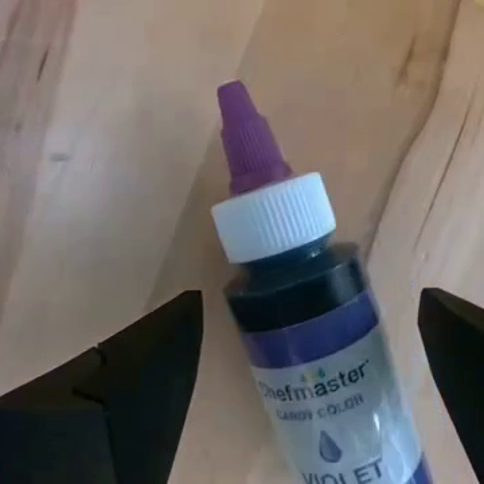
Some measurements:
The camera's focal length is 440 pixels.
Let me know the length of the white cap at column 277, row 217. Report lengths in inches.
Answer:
1.0
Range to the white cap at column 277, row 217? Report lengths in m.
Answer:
0.093
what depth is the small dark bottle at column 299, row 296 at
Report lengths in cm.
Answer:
9.2
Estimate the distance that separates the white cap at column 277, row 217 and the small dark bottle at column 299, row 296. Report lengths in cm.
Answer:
1.7
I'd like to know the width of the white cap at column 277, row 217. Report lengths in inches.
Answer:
0.6
